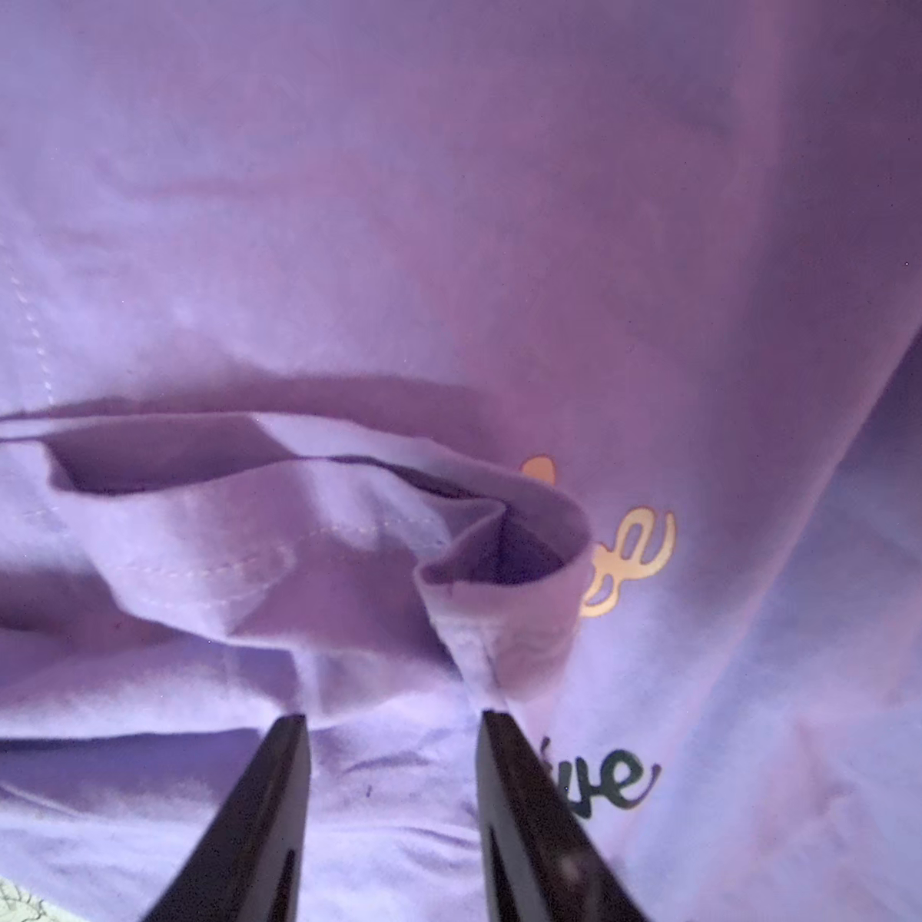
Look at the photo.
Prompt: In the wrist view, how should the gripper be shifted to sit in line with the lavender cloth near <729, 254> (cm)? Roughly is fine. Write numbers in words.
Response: right by six centimetres / up by eight centimetres

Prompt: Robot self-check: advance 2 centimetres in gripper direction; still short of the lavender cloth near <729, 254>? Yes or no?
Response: yes

